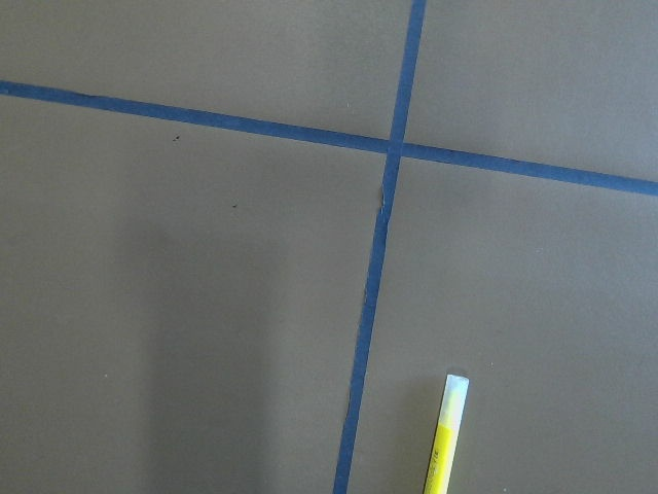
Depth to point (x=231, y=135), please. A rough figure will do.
35 centimeters
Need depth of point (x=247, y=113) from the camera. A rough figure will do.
35 centimeters
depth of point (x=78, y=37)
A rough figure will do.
35 centimeters
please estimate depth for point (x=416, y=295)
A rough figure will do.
35 centimeters
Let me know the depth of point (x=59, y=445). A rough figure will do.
35 centimeters
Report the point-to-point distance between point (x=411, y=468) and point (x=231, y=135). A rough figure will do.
28 centimeters
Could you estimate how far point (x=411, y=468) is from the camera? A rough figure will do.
35 centimeters
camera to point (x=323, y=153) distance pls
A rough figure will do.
35 centimeters
